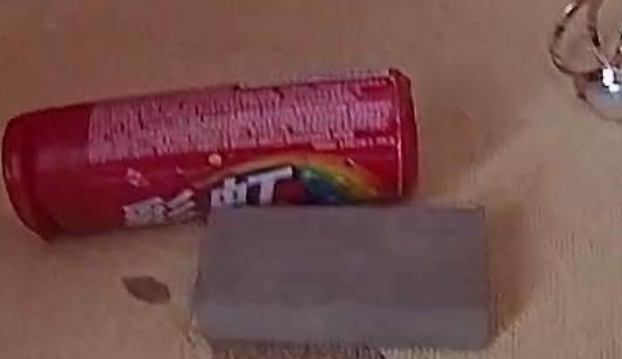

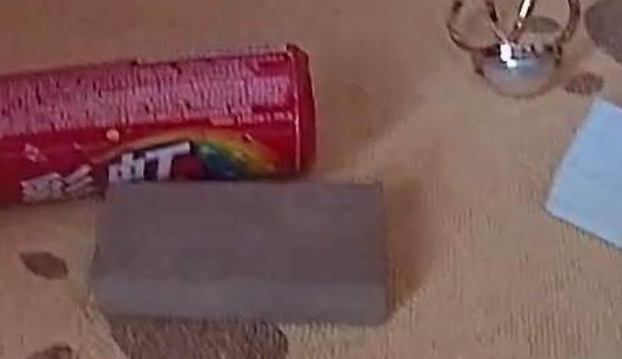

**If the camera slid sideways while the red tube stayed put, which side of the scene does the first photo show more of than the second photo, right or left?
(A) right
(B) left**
(B) left

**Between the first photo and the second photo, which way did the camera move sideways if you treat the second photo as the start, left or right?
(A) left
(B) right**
(A) left

